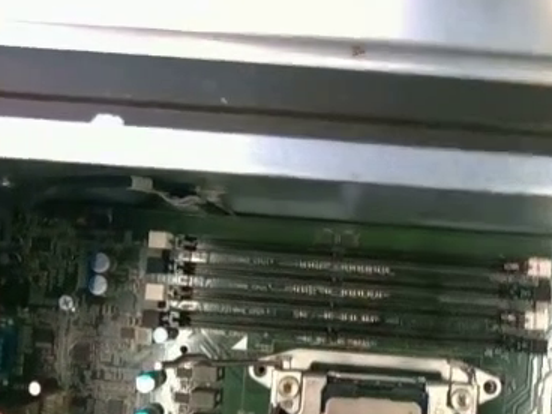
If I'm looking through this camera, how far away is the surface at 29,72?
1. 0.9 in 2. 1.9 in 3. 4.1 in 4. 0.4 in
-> 3.
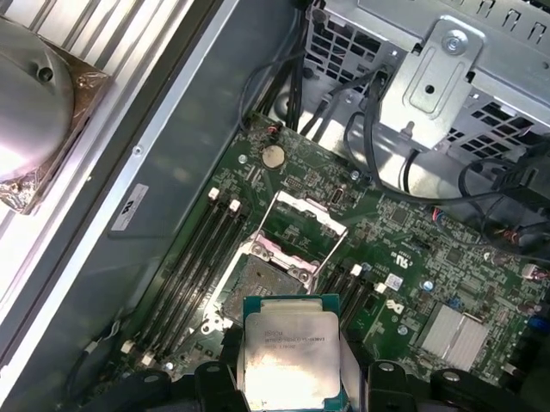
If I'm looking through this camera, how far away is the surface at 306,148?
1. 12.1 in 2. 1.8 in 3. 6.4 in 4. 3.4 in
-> 1.
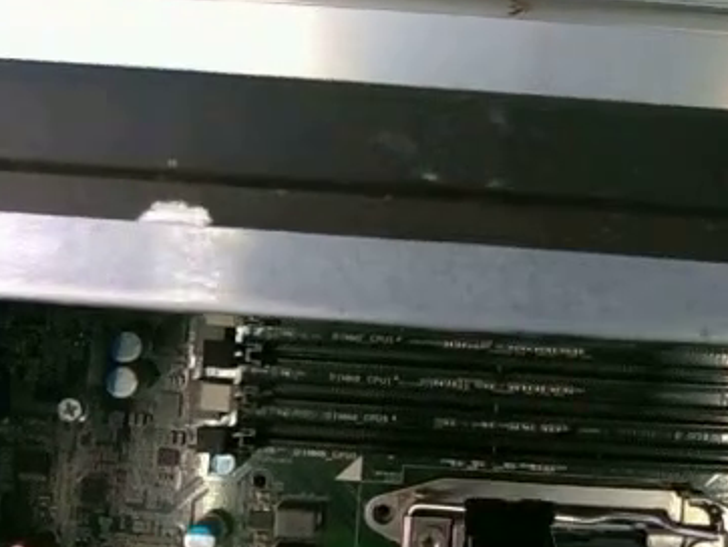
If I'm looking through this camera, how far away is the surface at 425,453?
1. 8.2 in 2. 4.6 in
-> 1.
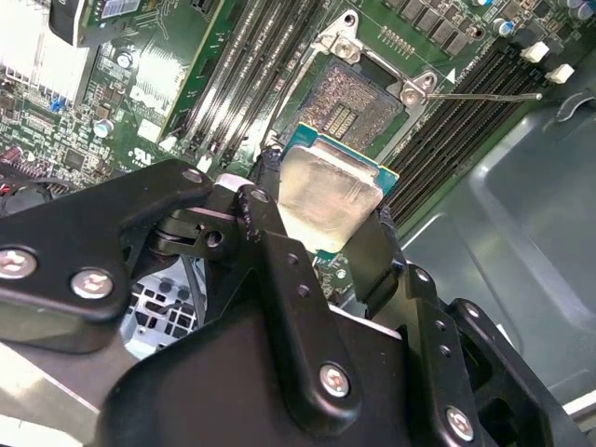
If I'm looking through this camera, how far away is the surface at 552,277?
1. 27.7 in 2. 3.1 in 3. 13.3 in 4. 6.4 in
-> 4.
